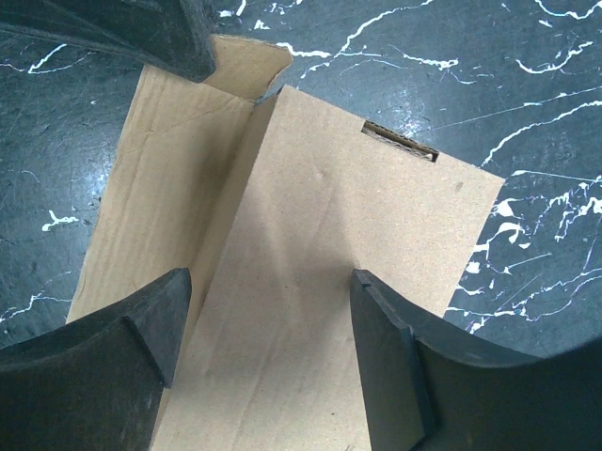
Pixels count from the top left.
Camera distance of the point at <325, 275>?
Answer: From the lens, the point at <325, 275> is about 14.8 centimeters away.
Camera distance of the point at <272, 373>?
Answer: From the lens, the point at <272, 373> is about 15.2 centimeters away.
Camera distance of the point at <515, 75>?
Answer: From the lens, the point at <515, 75> is about 19.9 centimeters away.
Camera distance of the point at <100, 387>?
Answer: From the lens, the point at <100, 387> is about 7.6 centimeters away.
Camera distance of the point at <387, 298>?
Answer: From the lens, the point at <387, 298> is about 10.9 centimeters away.
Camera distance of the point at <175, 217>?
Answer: From the lens, the point at <175, 217> is about 18.3 centimeters away.
